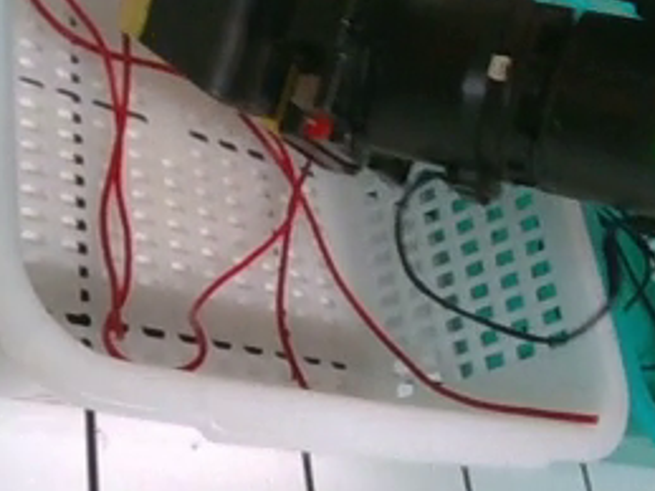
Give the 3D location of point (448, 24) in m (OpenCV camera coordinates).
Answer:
(0.036, -0.066, 0.303)

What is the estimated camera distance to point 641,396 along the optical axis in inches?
15.49

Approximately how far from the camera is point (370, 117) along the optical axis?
315 mm

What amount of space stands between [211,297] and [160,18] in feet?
0.404

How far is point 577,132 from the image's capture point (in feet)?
0.939

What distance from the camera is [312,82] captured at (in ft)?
0.991

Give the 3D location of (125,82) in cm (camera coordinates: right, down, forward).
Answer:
(-8.4, -6.8, 41.4)

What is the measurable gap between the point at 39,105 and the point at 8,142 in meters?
0.151

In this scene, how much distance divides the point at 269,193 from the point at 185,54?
14.2 cm

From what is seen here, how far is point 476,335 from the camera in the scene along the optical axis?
0.420 metres

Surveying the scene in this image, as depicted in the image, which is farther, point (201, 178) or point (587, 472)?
point (587, 472)

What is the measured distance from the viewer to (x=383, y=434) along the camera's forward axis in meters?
0.287

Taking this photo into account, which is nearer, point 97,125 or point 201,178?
point 97,125

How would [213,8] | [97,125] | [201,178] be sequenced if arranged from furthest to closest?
[201,178] > [97,125] > [213,8]

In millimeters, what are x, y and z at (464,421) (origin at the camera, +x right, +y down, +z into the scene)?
(42, 55, 313)

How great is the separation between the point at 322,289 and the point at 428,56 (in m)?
0.166

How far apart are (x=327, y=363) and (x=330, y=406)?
0.155m

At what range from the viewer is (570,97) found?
0.286 m

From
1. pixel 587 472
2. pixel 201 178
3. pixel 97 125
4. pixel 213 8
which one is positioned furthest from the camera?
pixel 587 472

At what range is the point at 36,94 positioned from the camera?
383 millimetres

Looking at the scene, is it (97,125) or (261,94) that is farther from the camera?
(97,125)

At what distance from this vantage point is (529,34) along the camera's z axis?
0.296 metres

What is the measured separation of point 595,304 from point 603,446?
61 mm
